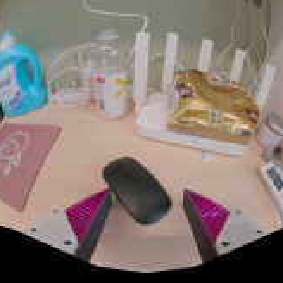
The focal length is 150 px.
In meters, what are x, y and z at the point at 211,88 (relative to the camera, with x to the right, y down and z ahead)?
(0.112, -0.084, 0.213)

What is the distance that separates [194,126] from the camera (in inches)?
9.11

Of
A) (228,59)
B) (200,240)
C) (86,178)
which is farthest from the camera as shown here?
(228,59)

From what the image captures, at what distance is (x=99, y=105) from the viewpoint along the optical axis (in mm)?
298

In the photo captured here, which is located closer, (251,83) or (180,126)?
(180,126)

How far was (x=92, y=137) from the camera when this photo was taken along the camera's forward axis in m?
0.284

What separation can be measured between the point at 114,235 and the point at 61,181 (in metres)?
0.118

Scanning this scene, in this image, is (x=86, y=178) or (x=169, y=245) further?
(x=86, y=178)

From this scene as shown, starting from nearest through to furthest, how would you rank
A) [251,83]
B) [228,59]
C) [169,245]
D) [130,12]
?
[169,245] → [130,12] → [228,59] → [251,83]

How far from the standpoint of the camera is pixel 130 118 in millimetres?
331

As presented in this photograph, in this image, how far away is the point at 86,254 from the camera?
0.235 feet

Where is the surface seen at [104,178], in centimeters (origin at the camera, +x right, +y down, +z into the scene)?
(-5.2, 5.2, 20.5)

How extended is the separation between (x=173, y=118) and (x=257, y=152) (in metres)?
0.219

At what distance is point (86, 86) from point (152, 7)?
0.256 m

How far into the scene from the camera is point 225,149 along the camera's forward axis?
9.65 inches

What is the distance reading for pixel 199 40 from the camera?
0.984 feet

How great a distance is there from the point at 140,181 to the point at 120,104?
6.69 inches

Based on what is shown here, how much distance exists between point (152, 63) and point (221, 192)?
1.101ft

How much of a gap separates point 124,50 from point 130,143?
9.68 inches

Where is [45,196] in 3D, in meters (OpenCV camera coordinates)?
(-0.149, 0.086, 0.188)

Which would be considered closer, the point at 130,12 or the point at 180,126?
the point at 180,126

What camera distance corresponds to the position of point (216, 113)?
0.720 ft

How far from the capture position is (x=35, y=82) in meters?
0.320
